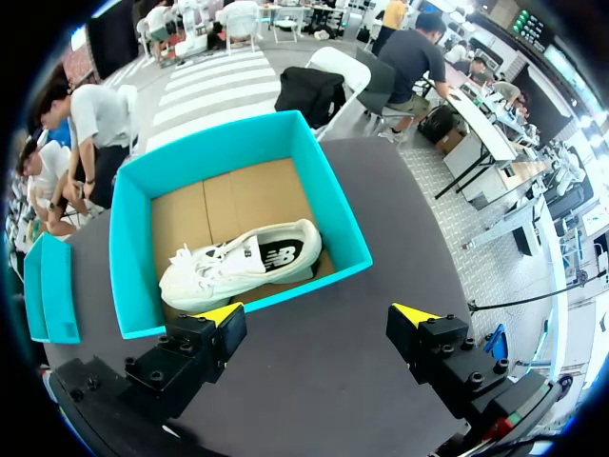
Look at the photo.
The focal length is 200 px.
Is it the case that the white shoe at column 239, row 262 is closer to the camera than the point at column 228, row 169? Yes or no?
yes
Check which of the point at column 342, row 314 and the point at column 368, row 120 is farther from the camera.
the point at column 368, row 120
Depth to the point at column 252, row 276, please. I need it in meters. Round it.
~0.25 m
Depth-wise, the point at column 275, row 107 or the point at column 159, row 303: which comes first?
the point at column 159, row 303
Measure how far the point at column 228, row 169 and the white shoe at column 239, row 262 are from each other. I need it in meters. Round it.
~0.24 m
